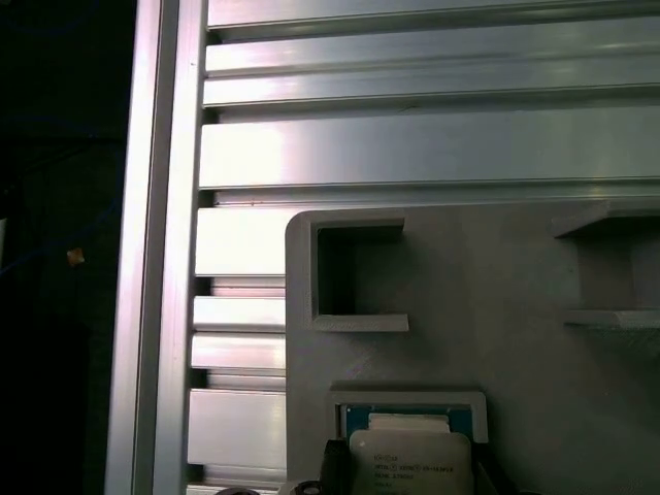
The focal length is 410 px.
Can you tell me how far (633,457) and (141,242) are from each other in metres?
0.220

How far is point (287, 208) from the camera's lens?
179 millimetres

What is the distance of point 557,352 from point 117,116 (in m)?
1.268

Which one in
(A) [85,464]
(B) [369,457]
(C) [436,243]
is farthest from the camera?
(A) [85,464]

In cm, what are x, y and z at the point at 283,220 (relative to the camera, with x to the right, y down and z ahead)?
(-2.1, -1.5, 17.8)

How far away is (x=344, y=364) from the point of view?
0.538ft

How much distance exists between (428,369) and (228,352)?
0.083 m

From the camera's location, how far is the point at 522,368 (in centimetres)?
16.3

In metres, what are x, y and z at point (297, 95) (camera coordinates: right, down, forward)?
(-0.015, -0.070, 0.181)

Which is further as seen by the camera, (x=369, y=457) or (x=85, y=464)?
(x=85, y=464)

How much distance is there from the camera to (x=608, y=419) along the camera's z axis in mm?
161

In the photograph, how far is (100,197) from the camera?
1.121 meters

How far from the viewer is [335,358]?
6.46 inches

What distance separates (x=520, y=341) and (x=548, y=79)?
11.2 cm

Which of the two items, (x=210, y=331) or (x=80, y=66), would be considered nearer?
(x=210, y=331)

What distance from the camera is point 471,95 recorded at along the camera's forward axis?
0.174 meters

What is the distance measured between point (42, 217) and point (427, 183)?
127.6 centimetres

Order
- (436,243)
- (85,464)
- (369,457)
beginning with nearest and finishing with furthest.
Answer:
(369,457), (436,243), (85,464)

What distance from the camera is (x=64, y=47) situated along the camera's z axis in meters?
1.163

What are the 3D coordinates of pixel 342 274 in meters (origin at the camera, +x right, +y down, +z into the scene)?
(0.005, 0.009, 0.166)

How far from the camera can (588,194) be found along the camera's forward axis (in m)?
0.171

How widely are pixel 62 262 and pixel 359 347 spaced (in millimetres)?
1206
